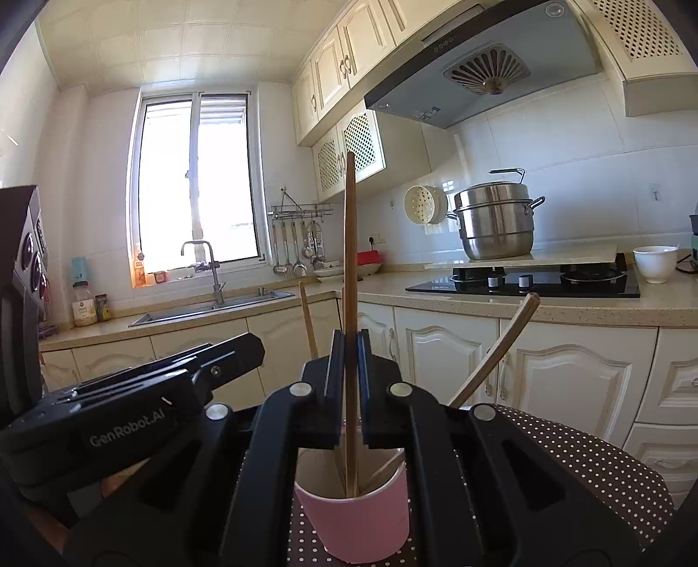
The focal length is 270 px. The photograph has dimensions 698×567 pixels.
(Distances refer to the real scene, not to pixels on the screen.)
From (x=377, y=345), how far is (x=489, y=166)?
946 mm

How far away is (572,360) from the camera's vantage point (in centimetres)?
40.1

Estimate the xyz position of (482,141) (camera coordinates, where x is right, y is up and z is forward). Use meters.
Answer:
(0.619, 0.601, 1.057)

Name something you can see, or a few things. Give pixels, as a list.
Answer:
- cup (362, 519)

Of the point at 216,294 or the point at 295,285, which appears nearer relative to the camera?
the point at 216,294

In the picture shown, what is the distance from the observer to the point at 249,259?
1.677 m

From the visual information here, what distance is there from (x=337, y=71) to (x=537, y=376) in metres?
1.605

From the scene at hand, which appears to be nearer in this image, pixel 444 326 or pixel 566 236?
pixel 444 326

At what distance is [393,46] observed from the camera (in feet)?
2.723

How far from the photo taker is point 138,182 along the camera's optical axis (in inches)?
51.06

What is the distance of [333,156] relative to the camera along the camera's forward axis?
1596 millimetres

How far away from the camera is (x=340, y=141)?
150.3 centimetres

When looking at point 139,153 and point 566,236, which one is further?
point 139,153

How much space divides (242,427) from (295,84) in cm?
218.9

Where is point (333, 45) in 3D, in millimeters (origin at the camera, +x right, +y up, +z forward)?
(-107, 1326, 1181)

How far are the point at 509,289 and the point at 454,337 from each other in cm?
20.2

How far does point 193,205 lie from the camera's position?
1.483m

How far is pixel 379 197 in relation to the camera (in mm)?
1779
